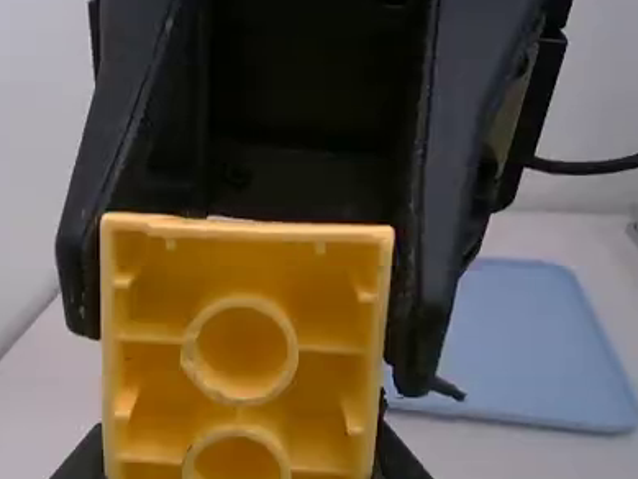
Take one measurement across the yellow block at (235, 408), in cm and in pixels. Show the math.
Real size ≈ 3.2 cm
Edges: (105, 401), (376, 416)
Size in the image = √((376 − 105)² + (416 − 401)²) = 271 px
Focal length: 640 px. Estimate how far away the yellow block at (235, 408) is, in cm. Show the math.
Distance = focal length × real size ÷ size in the image = 640 × 3.2 ÷ 271 = 7.6 cm
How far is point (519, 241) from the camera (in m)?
0.830
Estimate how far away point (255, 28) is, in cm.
13.2
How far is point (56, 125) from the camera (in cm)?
76.1
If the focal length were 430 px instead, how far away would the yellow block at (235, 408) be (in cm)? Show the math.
Distance = focal length × real size ÷ size in the image = 430 × 3.2 ÷ 271 = 5.1 cm
